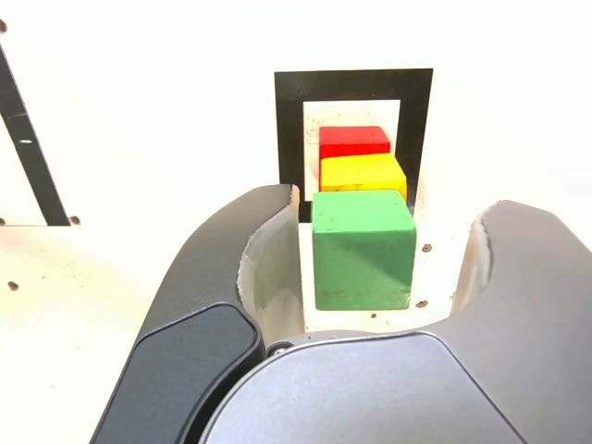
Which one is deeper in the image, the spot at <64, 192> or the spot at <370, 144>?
spot at <64, 192>
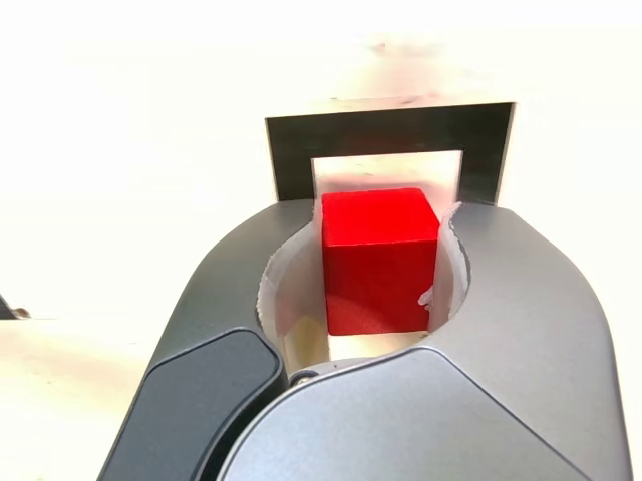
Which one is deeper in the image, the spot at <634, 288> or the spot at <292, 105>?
spot at <634, 288>
